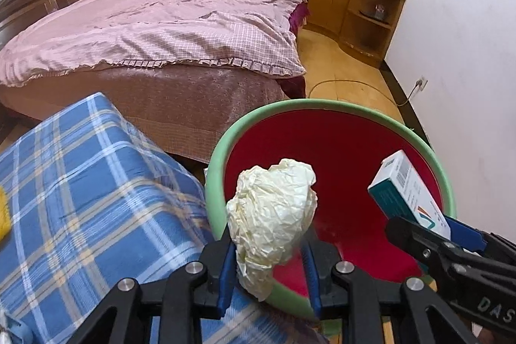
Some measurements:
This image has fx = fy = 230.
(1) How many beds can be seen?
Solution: One.
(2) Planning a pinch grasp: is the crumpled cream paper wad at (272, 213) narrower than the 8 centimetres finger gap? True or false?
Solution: True
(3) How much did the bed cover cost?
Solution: Can't tell from the photo.
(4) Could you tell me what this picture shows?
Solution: Black grippers are working over a round green-rimmed bin with a red inside, one holding a crumpled cream wad and another a small box, in a room with a bed and a plaid cloth.
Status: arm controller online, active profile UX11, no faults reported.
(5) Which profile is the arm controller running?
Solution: The active profile is UX11.
